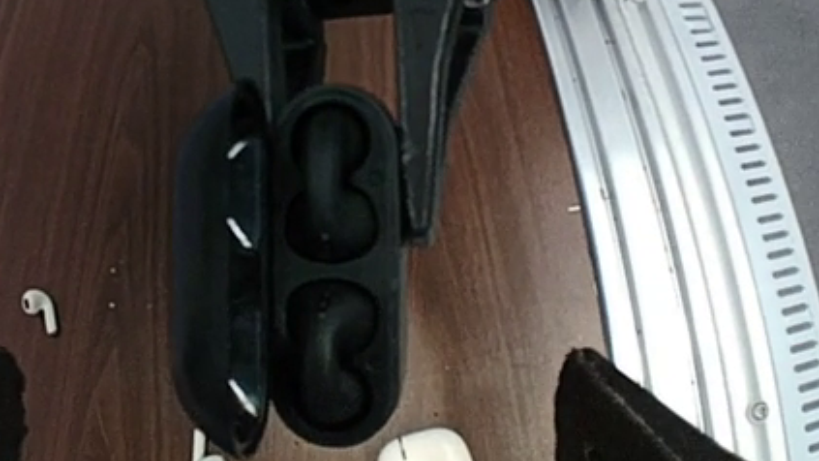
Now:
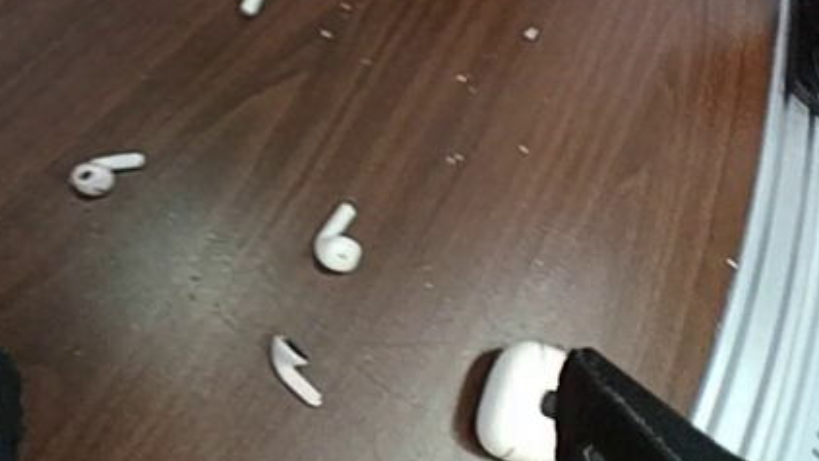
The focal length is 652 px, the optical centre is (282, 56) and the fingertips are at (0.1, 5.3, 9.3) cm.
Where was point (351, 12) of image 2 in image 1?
[118, 273]
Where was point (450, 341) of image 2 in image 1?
out of view
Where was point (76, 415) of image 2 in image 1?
out of view
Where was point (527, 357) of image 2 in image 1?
[392, 457]
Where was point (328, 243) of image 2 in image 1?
out of view
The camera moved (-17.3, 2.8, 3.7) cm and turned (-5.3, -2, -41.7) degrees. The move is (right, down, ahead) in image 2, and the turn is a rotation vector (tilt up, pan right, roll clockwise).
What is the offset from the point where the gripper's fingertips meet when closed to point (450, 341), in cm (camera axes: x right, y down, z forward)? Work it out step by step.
In image 1: out of view, so can't triangulate
Depth by eye: about 26.1 cm
Right of the camera: about 7.4 cm
Down from the camera: about 12.5 cm
From the fingertips = (right, down, depth) - fingertips = (7.4, 12.5, 26.1) - (0.1, 5.3, 9.3) = (7.3, 7.2, 16.8) cm
If I closed now, would that point be between the fingertips? no
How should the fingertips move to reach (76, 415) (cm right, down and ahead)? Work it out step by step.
In image 1: out of view, so can't triangulate
Depth by eye: about 22.1 cm
Right of the camera: about -8.1 cm
Down from the camera: about 14.1 cm
From the fingertips = (right, down, depth) - fingertips = (-8.1, 14.1, 22.1) - (0.1, 5.3, 9.3) = (-8.2, 8.8, 12.8) cm
If I closed now, would that point be between the fingertips? no
